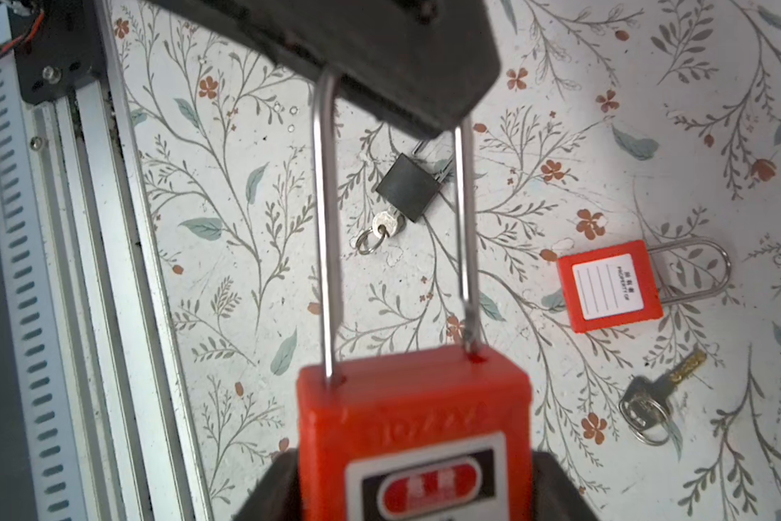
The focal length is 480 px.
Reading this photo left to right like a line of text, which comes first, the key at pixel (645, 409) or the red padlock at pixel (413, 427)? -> the red padlock
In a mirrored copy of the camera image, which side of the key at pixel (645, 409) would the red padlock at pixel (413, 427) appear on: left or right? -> right
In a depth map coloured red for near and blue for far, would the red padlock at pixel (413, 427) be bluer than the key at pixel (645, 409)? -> no
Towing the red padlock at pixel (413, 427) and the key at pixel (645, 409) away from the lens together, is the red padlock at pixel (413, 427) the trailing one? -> yes
